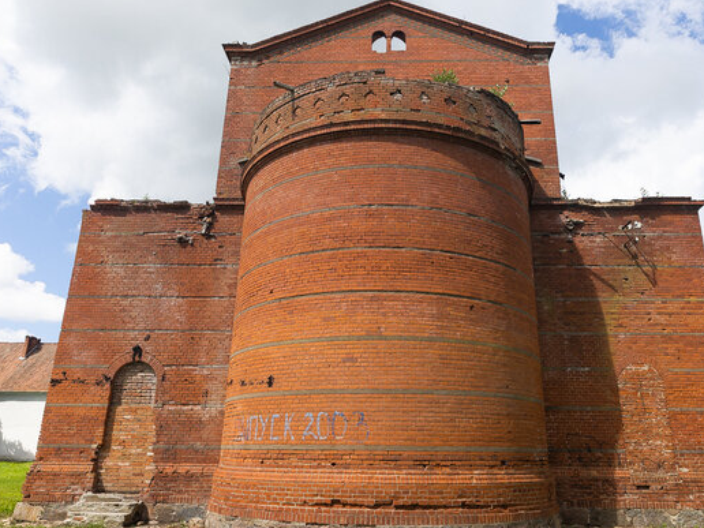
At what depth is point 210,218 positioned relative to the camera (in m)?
13.1

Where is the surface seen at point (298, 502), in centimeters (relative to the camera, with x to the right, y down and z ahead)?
(-81, 365, 803)

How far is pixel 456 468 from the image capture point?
802cm

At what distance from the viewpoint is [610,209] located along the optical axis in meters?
12.6

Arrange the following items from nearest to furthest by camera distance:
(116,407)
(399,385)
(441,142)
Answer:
(399,385), (441,142), (116,407)

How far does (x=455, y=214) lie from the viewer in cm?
945

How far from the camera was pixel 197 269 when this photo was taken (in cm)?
1285

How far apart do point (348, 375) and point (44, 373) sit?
3537 cm

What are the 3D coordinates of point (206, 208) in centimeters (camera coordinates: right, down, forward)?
(-360, -139, 1321)

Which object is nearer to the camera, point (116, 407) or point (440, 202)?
point (440, 202)

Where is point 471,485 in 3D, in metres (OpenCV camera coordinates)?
(1.85, 3.41, 7.94)

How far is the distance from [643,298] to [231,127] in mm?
11660

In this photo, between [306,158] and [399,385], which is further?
[306,158]

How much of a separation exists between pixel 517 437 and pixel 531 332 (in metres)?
2.16

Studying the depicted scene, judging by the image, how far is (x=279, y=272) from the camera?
9.78 m

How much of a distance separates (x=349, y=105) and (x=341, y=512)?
23.4 ft

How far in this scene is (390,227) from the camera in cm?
923

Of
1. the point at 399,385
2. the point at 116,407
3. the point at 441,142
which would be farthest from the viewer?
the point at 116,407

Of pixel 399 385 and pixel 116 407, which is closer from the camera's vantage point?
pixel 399 385

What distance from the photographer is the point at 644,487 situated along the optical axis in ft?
34.3

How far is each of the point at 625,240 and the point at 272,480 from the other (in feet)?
32.0

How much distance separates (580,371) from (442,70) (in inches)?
365

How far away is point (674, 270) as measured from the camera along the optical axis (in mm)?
11985
